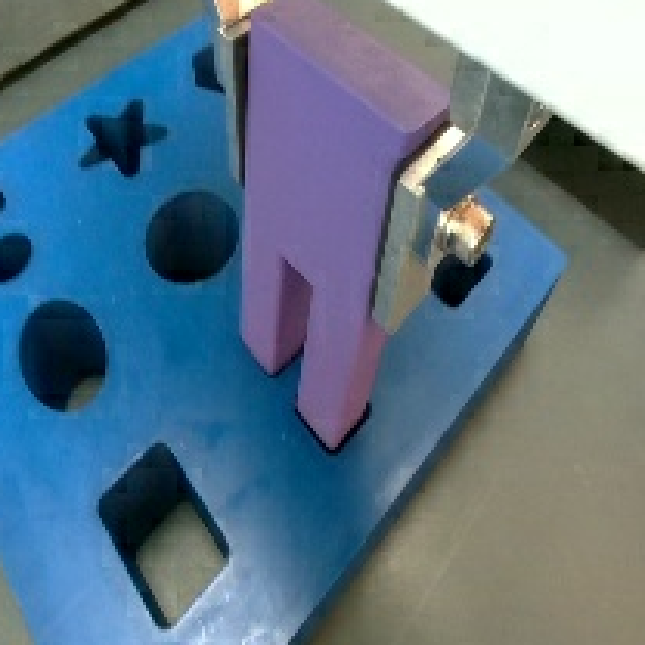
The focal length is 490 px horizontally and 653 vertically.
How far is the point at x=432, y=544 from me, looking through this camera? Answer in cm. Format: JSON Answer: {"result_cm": 21.4}
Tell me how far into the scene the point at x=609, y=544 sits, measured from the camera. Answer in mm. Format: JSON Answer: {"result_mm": 218}
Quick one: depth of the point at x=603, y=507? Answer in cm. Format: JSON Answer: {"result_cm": 22.6}
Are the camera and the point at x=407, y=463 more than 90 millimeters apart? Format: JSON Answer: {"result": true}
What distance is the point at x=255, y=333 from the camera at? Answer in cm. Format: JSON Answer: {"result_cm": 18.6}
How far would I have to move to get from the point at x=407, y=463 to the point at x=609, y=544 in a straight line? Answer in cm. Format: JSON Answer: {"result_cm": 10.9}
